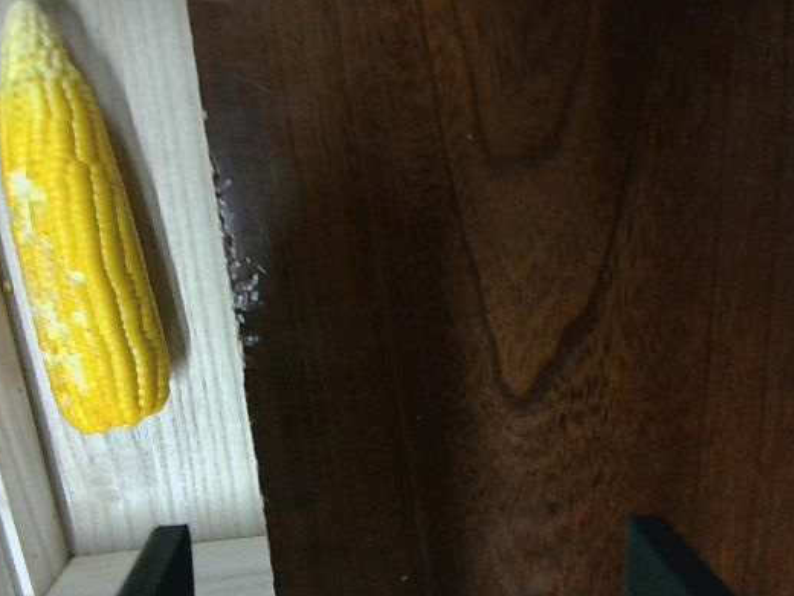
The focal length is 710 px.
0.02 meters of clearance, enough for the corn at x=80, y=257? No
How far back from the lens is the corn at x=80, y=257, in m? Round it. 0.29
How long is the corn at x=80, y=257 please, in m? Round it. 0.18
